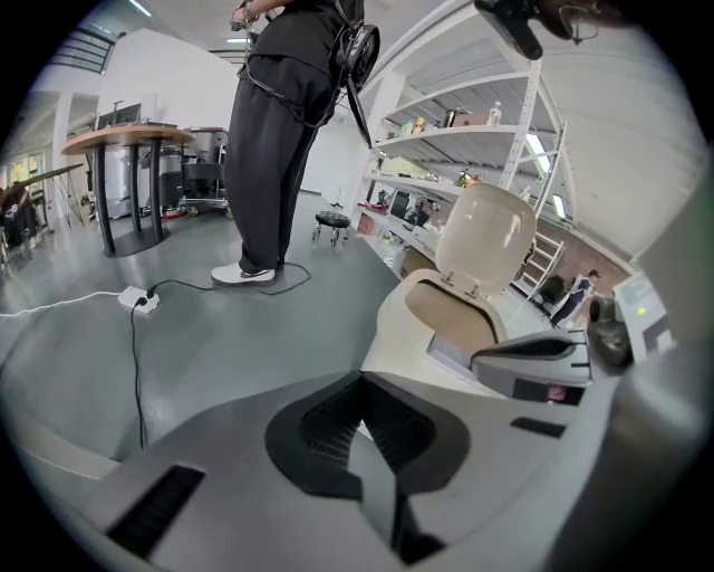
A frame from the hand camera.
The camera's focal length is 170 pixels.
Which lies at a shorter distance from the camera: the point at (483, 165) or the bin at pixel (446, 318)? the bin at pixel (446, 318)
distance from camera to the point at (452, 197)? 101.3 centimetres
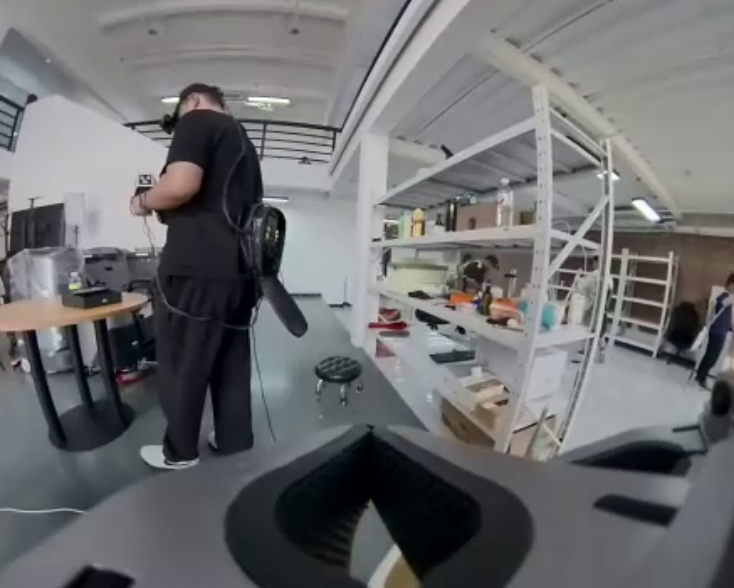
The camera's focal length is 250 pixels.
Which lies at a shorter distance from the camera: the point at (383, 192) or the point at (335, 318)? the point at (383, 192)
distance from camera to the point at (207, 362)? 82.6 centimetres
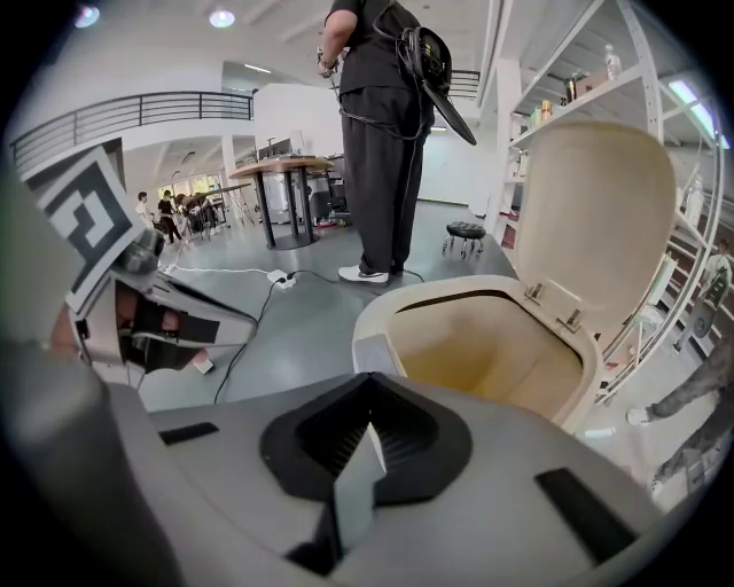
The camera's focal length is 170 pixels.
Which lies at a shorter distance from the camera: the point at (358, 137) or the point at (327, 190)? the point at (358, 137)
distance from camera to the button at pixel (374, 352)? 13.2 centimetres
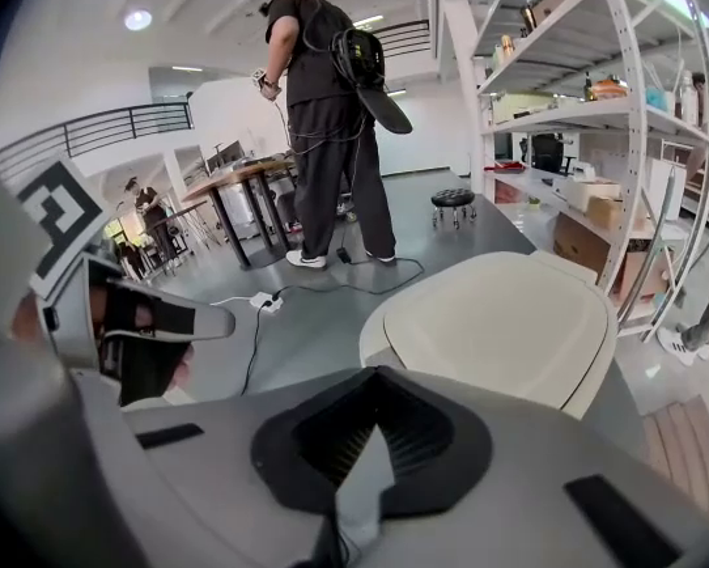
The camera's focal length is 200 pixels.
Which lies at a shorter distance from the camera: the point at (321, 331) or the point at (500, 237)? the point at (321, 331)
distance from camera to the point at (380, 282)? 97.6 centimetres
